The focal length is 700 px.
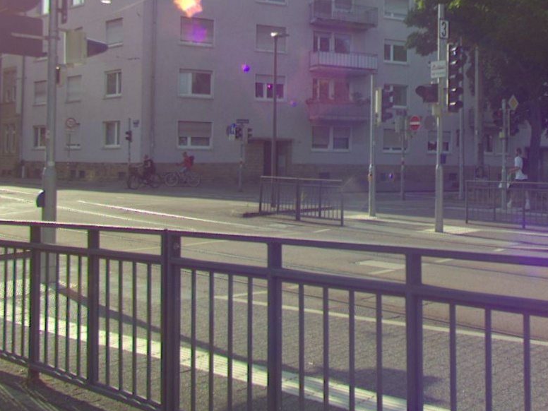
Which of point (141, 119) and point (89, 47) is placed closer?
point (89, 47)

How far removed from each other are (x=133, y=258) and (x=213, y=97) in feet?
97.4

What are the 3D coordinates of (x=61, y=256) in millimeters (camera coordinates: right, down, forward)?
(-3450, 783, 12027)

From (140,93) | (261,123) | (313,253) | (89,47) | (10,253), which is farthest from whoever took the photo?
(261,123)

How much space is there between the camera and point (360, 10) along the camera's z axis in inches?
1730

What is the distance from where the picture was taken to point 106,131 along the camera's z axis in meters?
42.4

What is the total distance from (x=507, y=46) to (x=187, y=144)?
22275mm

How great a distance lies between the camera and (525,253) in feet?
37.9

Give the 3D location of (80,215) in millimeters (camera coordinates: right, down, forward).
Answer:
(-5533, 230, 21076)

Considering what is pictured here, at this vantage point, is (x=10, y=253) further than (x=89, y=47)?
Yes

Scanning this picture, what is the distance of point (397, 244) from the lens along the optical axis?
524 inches

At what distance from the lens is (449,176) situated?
47.2m

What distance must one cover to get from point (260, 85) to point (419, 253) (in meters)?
30.8

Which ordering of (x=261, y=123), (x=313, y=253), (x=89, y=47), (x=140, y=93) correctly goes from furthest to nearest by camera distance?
1. (x=261, y=123)
2. (x=140, y=93)
3. (x=313, y=253)
4. (x=89, y=47)

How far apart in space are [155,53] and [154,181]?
23.9 feet

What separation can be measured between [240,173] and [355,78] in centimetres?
1198

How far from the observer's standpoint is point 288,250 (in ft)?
41.3

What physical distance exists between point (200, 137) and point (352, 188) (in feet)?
33.6

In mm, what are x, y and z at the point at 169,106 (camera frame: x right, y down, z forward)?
(-5793, -5363, 39545)

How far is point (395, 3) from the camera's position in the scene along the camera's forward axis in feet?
148

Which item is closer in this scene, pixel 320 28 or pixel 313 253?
pixel 313 253

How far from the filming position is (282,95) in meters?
42.3

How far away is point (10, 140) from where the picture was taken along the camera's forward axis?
5149cm
